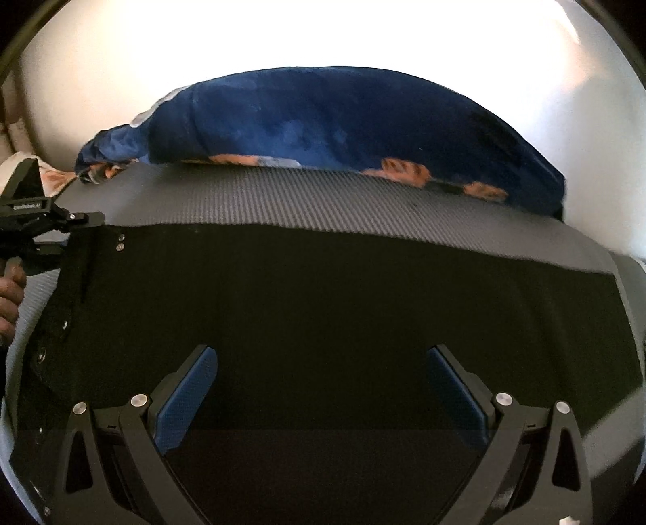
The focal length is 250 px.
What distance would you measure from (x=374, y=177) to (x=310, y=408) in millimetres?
241

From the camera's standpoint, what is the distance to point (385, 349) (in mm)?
146

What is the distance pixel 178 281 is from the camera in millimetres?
171

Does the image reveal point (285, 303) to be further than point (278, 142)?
No

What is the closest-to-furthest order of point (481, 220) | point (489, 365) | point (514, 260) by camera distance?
point (489, 365), point (514, 260), point (481, 220)

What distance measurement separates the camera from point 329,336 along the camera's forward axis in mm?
150

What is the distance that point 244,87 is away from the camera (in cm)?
21.0

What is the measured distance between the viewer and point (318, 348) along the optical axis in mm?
145

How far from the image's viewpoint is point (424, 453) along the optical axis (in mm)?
104

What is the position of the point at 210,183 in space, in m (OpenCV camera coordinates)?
(-0.130, -0.106, 0.259)

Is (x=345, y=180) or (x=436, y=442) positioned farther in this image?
(x=345, y=180)

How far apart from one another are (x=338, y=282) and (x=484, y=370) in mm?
123

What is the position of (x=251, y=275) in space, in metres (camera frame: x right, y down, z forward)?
(-0.050, 0.001, 0.176)

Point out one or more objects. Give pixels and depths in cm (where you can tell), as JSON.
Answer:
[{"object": "black pants", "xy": [323, 303], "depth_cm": 16.4}, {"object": "white wall", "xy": [363, 36]}]

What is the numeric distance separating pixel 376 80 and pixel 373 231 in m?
0.169

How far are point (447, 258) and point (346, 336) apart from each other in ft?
0.374

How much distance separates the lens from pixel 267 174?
0.268m

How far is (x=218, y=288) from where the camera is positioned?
0.553 ft
